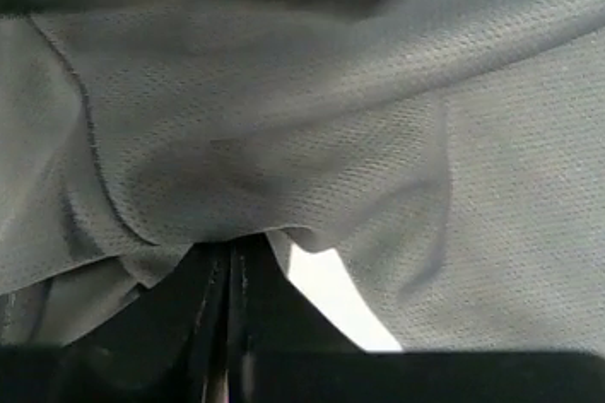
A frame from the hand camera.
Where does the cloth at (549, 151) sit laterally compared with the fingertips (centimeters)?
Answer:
Close to 7.1 centimeters to the right.
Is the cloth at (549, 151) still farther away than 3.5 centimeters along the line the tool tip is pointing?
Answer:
no
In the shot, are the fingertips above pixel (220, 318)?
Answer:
Yes.
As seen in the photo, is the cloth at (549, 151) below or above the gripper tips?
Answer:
The cloth at (549, 151) appears above the gripper tips in the photo.
